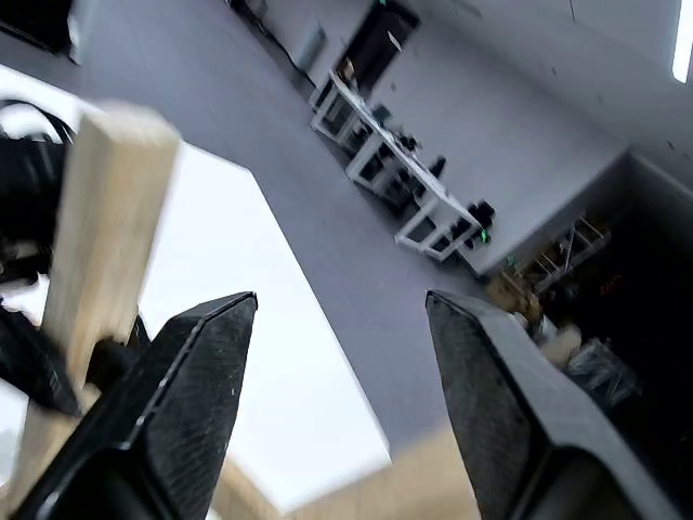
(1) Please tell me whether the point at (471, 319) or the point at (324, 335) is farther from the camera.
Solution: the point at (324, 335)
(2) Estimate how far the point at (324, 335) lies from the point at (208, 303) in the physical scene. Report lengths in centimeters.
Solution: 42.4 cm
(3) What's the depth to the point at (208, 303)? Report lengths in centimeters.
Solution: 8.5 cm
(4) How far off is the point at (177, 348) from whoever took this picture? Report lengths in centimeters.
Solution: 6.4 cm
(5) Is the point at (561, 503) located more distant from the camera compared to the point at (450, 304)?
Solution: no
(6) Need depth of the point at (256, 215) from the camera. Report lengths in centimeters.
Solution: 61.1 cm
